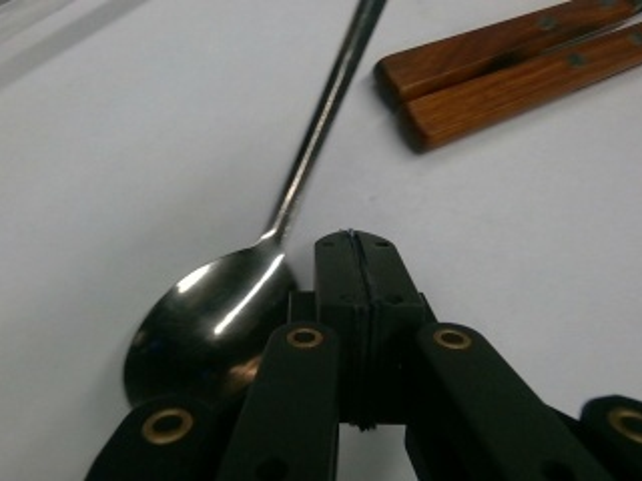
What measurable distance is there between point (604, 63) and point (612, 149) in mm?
29

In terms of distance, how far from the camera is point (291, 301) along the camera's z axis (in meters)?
0.089

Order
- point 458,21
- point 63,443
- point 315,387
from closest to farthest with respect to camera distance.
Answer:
point 315,387 → point 63,443 → point 458,21

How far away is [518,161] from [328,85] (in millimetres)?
65

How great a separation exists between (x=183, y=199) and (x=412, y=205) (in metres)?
0.066

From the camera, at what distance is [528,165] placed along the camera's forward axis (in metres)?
0.137

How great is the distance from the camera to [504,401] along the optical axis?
0.057 m

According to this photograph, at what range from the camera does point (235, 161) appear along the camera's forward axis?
5.10 inches

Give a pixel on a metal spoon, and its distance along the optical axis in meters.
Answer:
(219,309), 0.089 meters

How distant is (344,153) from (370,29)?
53mm

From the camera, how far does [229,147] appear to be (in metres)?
0.131

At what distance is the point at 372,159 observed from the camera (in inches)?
5.25

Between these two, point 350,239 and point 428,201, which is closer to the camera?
point 350,239

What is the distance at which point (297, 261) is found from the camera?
113 mm

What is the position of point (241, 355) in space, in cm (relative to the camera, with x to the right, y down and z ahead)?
(-1.6, 2.3, 8.7)

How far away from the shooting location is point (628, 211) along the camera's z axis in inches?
5.24

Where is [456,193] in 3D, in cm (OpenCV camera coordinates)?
(4.0, -1.4, 13.1)

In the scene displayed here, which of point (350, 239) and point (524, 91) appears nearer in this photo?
point (350, 239)
